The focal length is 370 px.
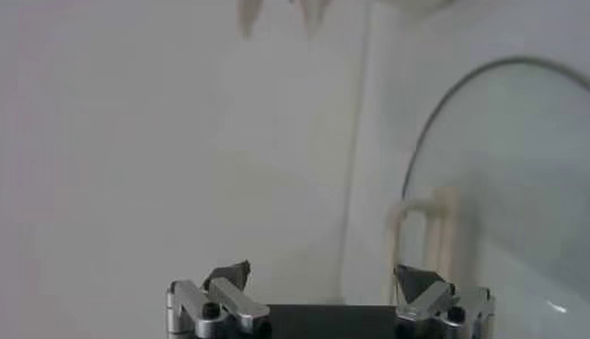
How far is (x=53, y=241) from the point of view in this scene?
0.620 metres

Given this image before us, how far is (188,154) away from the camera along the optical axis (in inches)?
24.31

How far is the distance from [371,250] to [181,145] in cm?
34.3

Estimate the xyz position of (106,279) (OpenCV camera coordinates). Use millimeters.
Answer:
(-322, 189, 639)

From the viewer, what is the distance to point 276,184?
63.9cm

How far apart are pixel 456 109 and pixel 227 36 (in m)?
0.404

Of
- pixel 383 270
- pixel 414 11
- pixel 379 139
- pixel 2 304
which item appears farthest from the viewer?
pixel 2 304

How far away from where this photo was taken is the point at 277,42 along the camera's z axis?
0.602 meters

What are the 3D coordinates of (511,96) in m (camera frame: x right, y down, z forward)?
(0.144, -0.048, 0.243)

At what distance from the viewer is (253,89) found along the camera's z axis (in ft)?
2.003

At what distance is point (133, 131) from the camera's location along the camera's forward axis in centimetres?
60.4

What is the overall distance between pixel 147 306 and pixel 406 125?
536 mm

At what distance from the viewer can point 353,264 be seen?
0.602m

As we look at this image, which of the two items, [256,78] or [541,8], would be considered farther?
[256,78]

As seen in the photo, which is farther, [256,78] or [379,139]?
[256,78]

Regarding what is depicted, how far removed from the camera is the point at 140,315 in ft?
2.147

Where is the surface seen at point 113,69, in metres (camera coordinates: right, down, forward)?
(-0.279, -0.153, 0.586)

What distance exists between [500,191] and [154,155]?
20.45 inches

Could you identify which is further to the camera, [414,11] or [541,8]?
[414,11]

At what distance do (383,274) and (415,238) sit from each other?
12.4 centimetres

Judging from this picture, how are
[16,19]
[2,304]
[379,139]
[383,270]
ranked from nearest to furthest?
[383,270] < [379,139] < [16,19] < [2,304]

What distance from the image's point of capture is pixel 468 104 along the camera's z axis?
29.0cm

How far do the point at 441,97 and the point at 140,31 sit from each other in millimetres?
463
